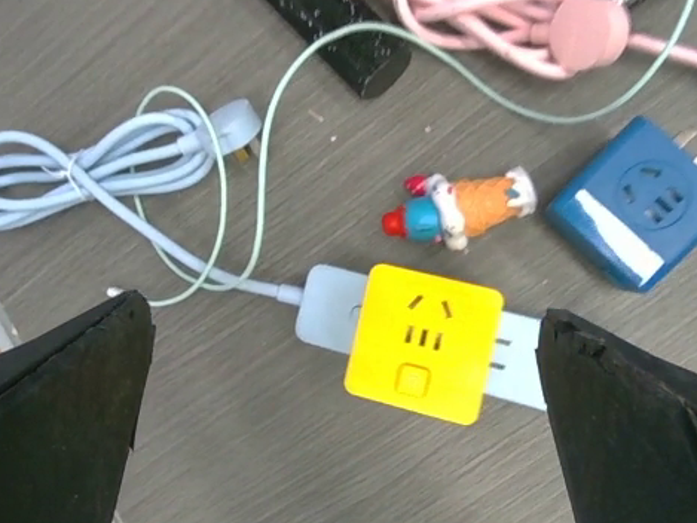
Would shoving the blue cube socket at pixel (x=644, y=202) leftward bring it closer to the middle of the picture? yes
Would turning the camera right reduce the error in centring the blue cube socket? yes
